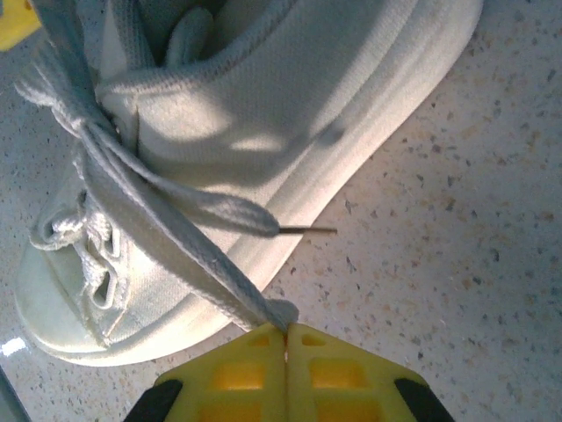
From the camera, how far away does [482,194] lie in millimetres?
118

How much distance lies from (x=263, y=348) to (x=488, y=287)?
0.09 m

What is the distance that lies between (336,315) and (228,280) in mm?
70

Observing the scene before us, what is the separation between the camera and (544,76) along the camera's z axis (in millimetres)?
109

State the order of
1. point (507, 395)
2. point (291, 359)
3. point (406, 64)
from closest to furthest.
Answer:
point (291, 359), point (406, 64), point (507, 395)

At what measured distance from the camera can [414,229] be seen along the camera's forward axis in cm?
12.8

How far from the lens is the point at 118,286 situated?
12.8 cm

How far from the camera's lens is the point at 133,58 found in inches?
3.15

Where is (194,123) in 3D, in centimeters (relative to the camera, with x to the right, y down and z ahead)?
(-2.0, -2.1, 7.8)

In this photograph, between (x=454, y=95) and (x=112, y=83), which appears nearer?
(x=112, y=83)

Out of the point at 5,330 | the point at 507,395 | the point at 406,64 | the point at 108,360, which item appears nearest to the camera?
the point at 406,64

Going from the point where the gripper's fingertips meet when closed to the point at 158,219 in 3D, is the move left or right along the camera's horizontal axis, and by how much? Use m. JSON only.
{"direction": "left", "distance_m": 0.032}

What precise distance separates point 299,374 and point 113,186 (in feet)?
0.21

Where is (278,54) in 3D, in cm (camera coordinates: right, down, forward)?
(-0.1, -3.5, 7.4)

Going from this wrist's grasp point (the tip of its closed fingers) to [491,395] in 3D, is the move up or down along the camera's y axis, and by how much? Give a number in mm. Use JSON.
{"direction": "down", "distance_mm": 28}

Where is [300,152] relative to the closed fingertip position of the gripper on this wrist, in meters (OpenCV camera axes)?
(0.004, -0.052, 0.001)

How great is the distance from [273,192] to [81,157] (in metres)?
0.05

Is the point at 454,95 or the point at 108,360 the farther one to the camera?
the point at 108,360

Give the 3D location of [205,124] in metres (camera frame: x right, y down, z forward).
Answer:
(-0.018, -0.021, 0.078)

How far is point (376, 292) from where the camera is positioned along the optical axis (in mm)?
136

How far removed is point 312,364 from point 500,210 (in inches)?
3.47

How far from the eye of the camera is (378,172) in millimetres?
134

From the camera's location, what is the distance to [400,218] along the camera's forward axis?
13.1cm

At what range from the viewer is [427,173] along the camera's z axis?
0.413ft

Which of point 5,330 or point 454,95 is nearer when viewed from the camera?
point 454,95

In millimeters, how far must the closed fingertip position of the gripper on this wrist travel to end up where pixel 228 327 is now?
82

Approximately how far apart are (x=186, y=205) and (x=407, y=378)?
2.48 inches
